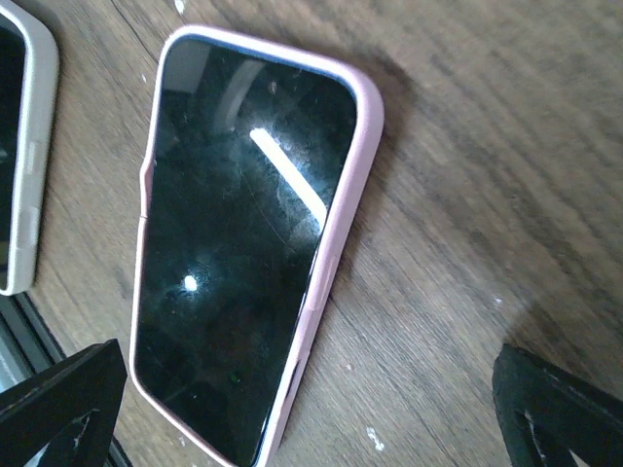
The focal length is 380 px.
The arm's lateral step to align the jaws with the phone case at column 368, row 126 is 1.2 centimetres right.
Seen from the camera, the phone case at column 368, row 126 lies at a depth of 9.2 centimetres.
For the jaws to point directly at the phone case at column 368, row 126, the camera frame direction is up.
